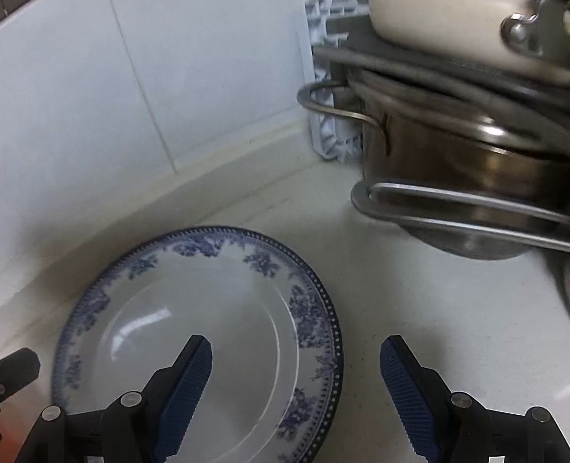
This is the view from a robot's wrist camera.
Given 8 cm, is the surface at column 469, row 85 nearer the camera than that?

no

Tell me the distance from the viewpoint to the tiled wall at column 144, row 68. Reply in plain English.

18.2 cm, roughly.

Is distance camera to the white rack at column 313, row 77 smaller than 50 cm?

yes

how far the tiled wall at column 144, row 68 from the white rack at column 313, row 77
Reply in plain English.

I'd say 13.2 cm.

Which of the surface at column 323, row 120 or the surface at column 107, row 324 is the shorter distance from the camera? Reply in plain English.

The surface at column 107, row 324, by the look of it.

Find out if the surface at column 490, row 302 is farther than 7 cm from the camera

yes

